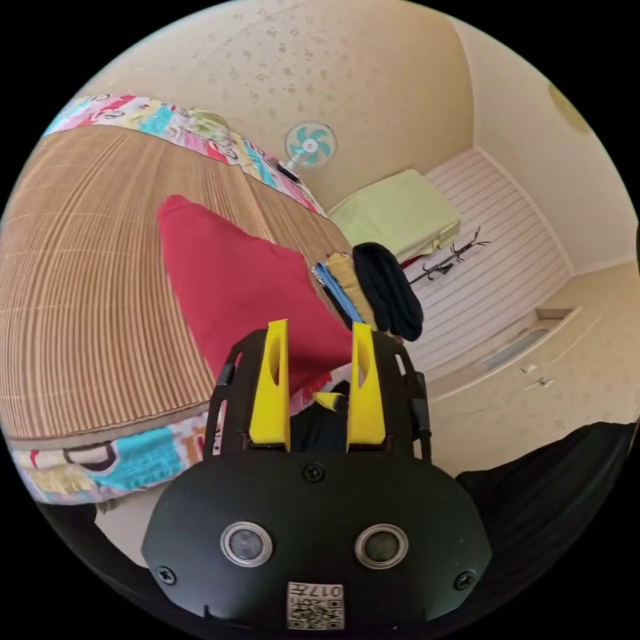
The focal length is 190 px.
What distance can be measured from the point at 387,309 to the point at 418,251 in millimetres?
1996

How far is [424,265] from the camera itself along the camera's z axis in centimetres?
224.0

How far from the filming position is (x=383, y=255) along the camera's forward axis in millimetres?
577

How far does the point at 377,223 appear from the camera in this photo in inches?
80.63

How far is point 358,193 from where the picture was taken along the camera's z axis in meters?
2.069

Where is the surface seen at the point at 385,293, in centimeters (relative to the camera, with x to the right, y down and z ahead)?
(20.4, -11.3, 59.4)

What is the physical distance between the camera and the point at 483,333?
6.746 ft

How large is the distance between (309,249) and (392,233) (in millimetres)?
1742

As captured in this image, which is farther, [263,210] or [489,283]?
[489,283]

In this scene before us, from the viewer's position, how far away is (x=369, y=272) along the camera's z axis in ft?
1.917

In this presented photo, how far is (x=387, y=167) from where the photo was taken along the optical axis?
1.770 metres

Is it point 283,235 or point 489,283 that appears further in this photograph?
point 489,283

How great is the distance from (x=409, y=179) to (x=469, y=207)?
0.984 m

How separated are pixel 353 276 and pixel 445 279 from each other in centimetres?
226.9

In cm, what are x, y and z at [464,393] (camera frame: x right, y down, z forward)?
(129.2, 59.3, 136.8)

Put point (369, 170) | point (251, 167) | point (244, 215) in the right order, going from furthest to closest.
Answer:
point (369, 170) > point (251, 167) > point (244, 215)

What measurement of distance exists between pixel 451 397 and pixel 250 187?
2098 millimetres

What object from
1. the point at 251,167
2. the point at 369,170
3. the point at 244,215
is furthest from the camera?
the point at 369,170

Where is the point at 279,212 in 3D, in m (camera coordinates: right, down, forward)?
(-0.188, -0.502, 0.715)

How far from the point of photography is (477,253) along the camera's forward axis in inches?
76.07

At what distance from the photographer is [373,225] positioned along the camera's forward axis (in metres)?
2.067

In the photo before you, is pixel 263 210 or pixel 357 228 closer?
pixel 263 210

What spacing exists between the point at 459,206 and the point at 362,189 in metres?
1.439
